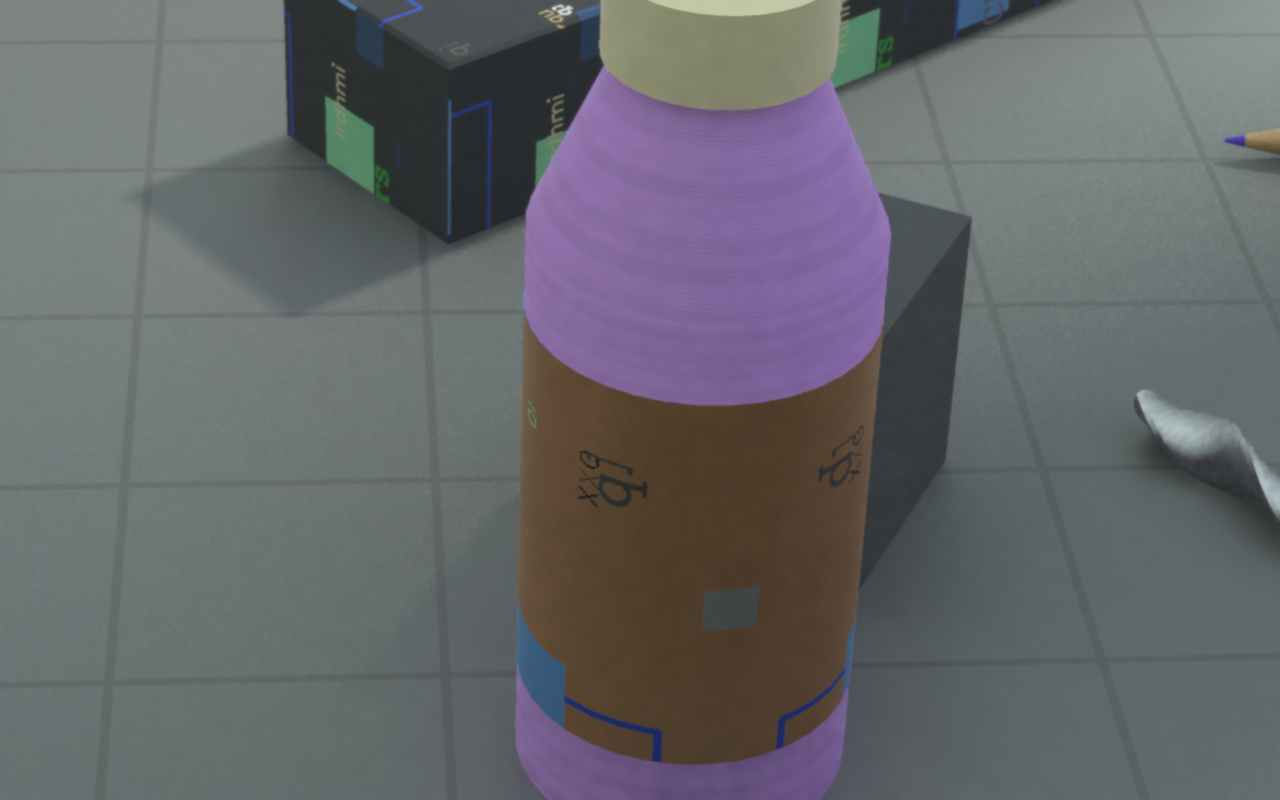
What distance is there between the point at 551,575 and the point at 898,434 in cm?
8.3

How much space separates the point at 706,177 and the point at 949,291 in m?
0.11

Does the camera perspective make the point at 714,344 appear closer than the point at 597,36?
Yes

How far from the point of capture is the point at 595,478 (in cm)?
43.2

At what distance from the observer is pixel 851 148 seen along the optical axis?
0.42 m

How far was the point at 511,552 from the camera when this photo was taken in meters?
0.52

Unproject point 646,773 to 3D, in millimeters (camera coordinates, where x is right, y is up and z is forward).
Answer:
(1, -51, 456)

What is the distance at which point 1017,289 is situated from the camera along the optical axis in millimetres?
586

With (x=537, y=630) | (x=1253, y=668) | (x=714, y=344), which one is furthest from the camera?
(x=1253, y=668)

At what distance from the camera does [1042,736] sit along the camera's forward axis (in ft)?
1.59

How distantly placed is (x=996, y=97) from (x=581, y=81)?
0.09 m

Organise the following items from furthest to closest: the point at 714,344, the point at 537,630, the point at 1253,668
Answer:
the point at 1253,668
the point at 537,630
the point at 714,344

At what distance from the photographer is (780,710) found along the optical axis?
0.45m

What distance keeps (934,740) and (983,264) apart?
0.437 feet

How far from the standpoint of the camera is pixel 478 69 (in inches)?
22.64

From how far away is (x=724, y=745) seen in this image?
45.3cm

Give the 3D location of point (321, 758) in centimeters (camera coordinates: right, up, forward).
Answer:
(-4.6, -5.1, 47.5)

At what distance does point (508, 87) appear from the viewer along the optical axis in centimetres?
58.2

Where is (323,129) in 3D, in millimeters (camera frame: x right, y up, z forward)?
(-58, 50, 609)

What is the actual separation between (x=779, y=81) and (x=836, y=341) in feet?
0.12

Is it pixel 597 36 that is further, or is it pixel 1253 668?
pixel 597 36

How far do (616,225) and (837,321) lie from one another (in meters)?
0.03

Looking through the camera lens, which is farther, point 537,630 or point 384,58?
point 384,58
